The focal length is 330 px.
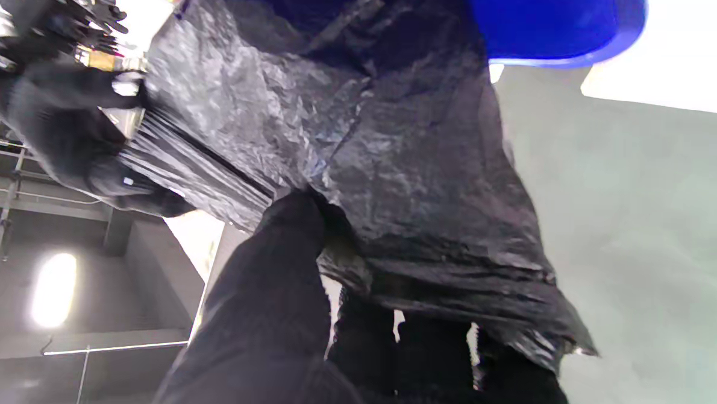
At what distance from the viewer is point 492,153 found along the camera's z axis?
100 mm

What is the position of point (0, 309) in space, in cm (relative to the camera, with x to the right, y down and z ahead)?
(-318.7, 95.3, 279.3)

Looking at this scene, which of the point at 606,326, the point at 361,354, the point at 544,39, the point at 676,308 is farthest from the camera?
the point at 606,326

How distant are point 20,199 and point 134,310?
259.9 centimetres

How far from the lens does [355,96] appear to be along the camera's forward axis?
0.350 feet

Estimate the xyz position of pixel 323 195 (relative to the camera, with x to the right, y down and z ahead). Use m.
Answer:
(-0.011, -0.002, 0.109)

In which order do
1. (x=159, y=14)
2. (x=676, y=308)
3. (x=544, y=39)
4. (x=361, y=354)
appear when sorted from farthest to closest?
(x=159, y=14) > (x=676, y=308) > (x=544, y=39) > (x=361, y=354)

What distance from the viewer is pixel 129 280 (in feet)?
13.972

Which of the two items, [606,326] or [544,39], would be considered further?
[606,326]

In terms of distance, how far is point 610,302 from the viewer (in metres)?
0.388

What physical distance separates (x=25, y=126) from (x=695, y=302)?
0.601 metres

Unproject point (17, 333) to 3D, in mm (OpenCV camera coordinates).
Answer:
(-2874, 1102, 2646)

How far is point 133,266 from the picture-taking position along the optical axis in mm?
4486

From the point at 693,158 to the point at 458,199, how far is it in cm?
44.9

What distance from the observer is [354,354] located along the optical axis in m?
0.105

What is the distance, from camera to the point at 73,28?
240mm

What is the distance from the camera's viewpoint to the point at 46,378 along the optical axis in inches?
100.79

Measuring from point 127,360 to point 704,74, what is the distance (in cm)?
401.7

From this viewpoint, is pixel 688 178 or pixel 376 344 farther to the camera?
pixel 688 178

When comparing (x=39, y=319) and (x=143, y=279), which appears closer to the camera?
(x=39, y=319)

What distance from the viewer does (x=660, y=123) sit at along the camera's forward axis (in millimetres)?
402

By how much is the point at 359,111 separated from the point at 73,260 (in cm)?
534.8

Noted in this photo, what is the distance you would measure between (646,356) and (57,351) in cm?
375.6
